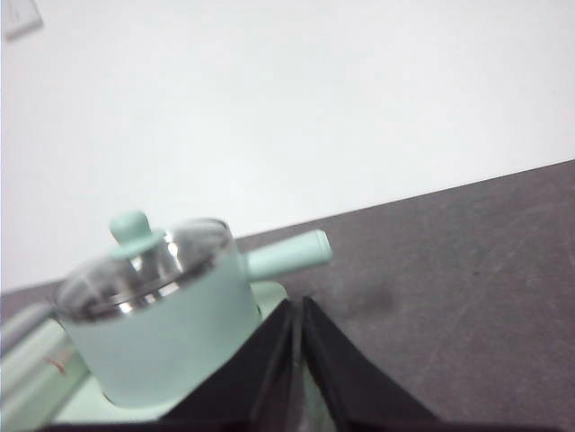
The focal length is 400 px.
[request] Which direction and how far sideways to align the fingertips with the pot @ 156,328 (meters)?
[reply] left: 0.103
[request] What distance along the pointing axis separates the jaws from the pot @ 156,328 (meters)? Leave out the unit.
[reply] 0.148
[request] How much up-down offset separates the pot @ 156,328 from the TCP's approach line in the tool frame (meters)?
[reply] down: 0.117
